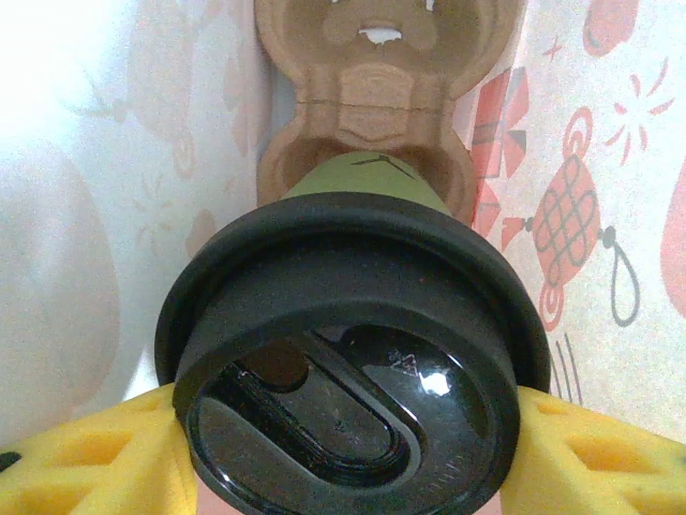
Tell which is farther away: the takeout coffee seen at 354,365 or the brown pulp cup carrier seen at 364,97. Tell me briefly.
I'd go with the brown pulp cup carrier.
Tell which is farther away: pixel 95,273 or pixel 148,480. Tell me briefly.
I'd go with pixel 95,273.
Check whether the distance from the camera to pixel 414,402 exceeds 10 centimetres.
no
Distance of pixel 210,369 from the lens? Tell me briefly.
7.3 centimetres or so.
Tell me how far into the scene pixel 95,77 sits, measured from the camera. Tell me briefly.
Pixel 95,77 sits about 8.2 centimetres away.
Is the camera more than 4 centimetres away from pixel 643,330?
yes
Estimate the camera's range to pixel 456,462. Tell me briefly.
Roughly 8.4 centimetres.
